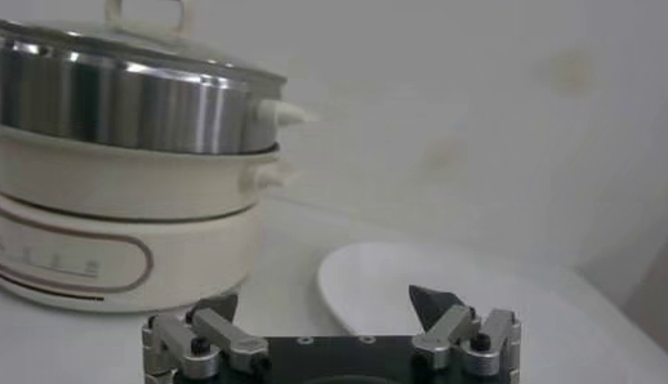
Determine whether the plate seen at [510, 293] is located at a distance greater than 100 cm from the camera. no
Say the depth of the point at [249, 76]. I'd say 37.4 cm.
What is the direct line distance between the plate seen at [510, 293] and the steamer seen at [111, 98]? Roughly 50.5 cm.
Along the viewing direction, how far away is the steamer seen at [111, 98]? 30.1 cm, roughly.
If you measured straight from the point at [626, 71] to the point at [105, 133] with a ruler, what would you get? My estimate is 77.5 cm.
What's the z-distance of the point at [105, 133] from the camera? About 30.5 cm.
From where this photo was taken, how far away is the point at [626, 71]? Close to 71.5 cm.
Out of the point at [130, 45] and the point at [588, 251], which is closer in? The point at [130, 45] is closer.
